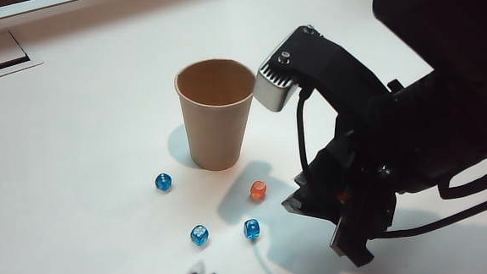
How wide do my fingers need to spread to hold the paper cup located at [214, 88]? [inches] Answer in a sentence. The width across the paper cup located at [214, 88] works out to 2.3 inches.
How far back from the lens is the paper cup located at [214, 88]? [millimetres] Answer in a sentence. Relative to the camera, the paper cup located at [214, 88] sits at a depth of 386 millimetres.
